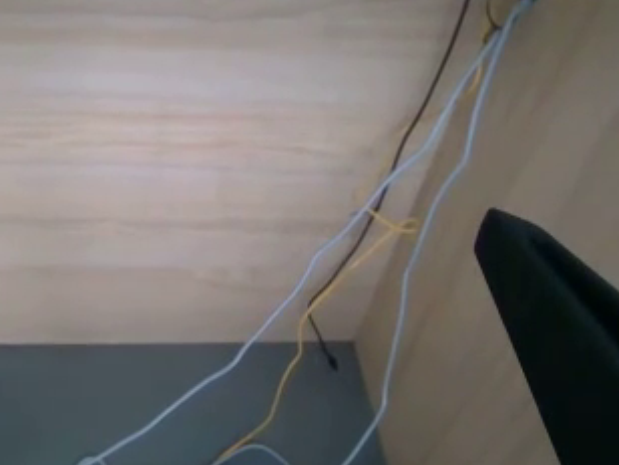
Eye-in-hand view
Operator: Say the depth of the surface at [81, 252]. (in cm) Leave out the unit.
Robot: 102.6
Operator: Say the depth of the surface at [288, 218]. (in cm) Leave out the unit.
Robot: 107.3
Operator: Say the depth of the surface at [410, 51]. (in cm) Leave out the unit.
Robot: 91.1
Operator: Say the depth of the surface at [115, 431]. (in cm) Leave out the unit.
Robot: 108.9
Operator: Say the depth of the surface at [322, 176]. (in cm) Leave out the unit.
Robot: 102.9
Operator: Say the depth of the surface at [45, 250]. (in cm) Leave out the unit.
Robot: 100.9
